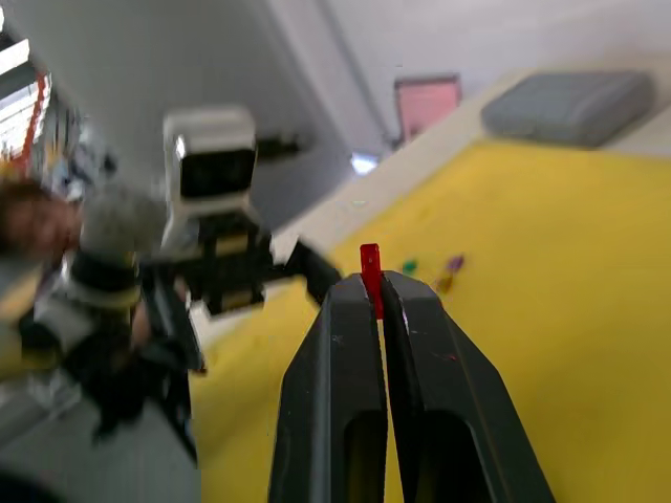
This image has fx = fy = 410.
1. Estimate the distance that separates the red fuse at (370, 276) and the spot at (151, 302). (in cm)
15.8
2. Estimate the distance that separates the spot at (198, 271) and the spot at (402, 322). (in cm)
18.4
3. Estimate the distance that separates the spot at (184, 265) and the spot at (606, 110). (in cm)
51.4
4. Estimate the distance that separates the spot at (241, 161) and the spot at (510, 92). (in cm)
56.7
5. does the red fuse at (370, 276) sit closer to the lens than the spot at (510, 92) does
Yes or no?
yes
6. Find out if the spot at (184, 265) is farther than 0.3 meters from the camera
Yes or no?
no
